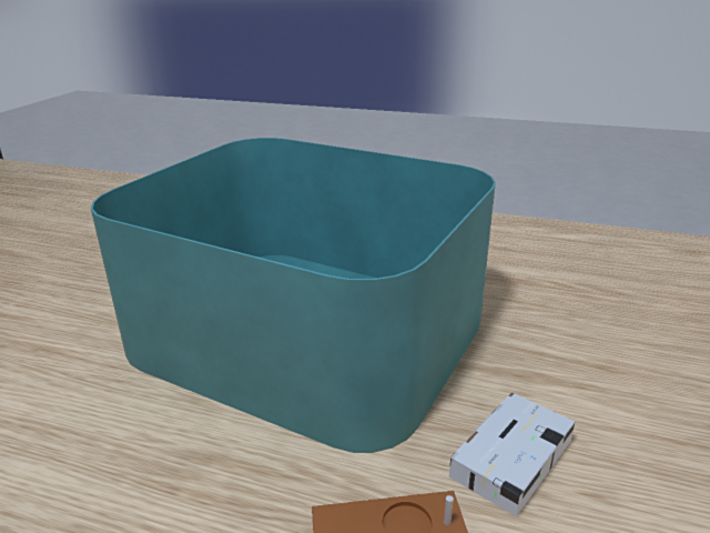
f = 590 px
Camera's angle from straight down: 62 deg
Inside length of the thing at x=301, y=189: 32.8 centimetres
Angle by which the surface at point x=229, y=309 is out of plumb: 0 deg
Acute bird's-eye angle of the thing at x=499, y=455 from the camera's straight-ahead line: 41 deg
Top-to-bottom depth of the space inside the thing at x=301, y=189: 16.4 centimetres
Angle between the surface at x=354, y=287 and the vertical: 0 deg
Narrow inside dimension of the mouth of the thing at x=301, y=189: 27.5 centimetres
